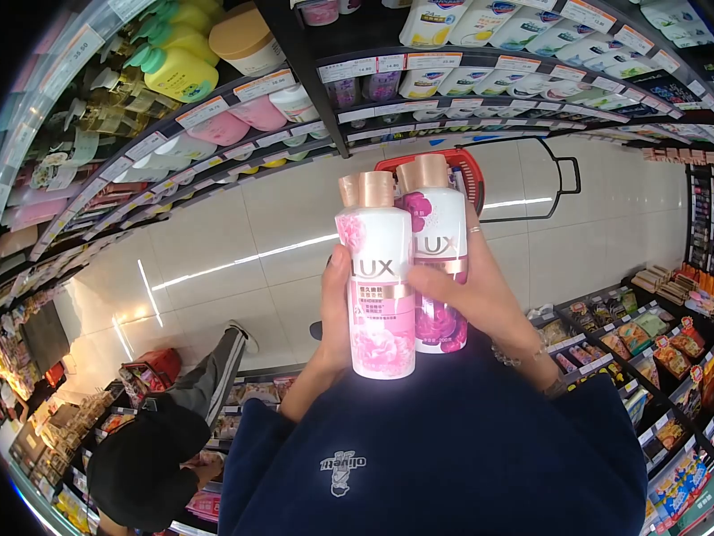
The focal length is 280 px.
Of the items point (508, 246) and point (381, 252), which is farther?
point (508, 246)

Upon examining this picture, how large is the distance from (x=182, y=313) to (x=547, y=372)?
2036 mm

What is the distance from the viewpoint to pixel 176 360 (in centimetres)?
168.3

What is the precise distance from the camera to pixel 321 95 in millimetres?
435

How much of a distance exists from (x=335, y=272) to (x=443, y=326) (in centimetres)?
10.3

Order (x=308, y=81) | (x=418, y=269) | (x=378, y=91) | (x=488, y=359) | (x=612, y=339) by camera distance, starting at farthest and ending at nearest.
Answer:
(x=612, y=339), (x=378, y=91), (x=308, y=81), (x=488, y=359), (x=418, y=269)

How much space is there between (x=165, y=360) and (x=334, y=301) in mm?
2028

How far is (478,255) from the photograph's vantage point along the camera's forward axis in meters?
0.218

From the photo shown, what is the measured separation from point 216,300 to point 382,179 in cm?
171.3

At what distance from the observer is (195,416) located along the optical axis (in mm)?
783

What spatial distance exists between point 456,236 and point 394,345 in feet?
0.340

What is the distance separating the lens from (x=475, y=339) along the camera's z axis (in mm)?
295

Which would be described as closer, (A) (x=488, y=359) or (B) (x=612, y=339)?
(A) (x=488, y=359)

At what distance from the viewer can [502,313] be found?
0.666ft

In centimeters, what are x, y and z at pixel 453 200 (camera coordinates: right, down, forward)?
(7.7, -5.6, 20.9)

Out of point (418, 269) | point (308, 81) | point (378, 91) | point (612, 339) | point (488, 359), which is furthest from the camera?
point (612, 339)

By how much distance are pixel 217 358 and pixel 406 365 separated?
4.444 ft

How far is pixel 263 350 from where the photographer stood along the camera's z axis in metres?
1.635

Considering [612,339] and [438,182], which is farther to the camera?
[612,339]

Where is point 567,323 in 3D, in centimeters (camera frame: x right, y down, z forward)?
(137.6, 34.9, 138.2)

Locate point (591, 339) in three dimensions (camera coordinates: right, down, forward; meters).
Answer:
(1.323, 0.391, 1.092)

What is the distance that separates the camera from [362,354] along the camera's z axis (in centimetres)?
22.9

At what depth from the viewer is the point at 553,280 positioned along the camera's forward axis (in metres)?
1.502
